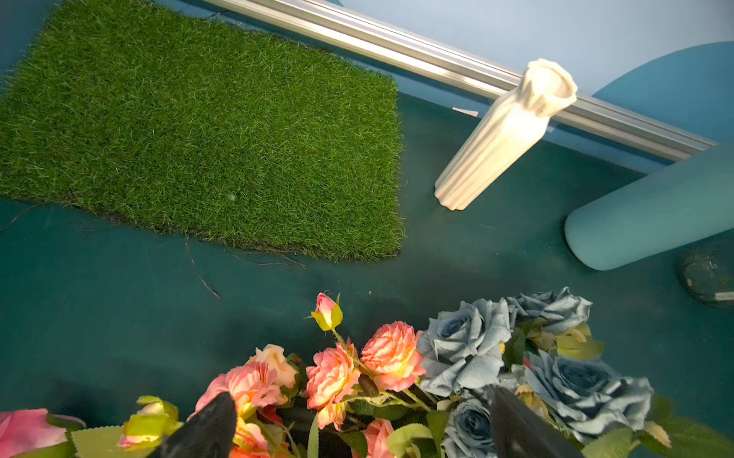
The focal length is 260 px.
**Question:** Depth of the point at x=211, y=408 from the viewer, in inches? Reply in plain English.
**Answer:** Seen from the camera, the point at x=211, y=408 lies at a depth of 3.2 inches.

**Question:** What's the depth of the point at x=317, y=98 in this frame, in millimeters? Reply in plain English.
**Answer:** The point at x=317, y=98 is at a depth of 373 millimeters.

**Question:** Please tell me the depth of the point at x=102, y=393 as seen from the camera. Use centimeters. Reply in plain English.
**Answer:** In this image, the depth of the point at x=102, y=393 is roughly 24.1 centimeters.

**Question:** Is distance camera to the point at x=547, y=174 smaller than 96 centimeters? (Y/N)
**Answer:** Y.

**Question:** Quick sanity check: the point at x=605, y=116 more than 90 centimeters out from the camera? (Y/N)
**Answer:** N.

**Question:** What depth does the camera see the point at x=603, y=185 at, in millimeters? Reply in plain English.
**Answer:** The depth of the point at x=603, y=185 is 445 millimeters.

